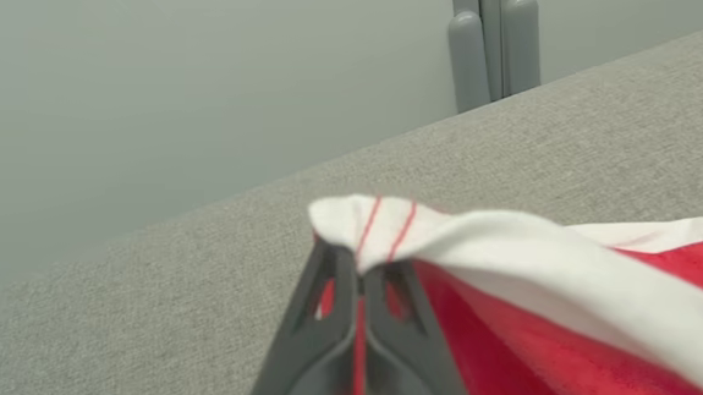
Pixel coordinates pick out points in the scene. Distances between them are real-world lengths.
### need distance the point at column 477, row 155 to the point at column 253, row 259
About 13.0 centimetres.

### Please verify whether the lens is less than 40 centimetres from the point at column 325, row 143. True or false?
False.

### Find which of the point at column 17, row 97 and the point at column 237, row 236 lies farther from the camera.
The point at column 17, row 97.

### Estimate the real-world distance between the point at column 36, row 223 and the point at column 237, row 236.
About 49.0 centimetres.

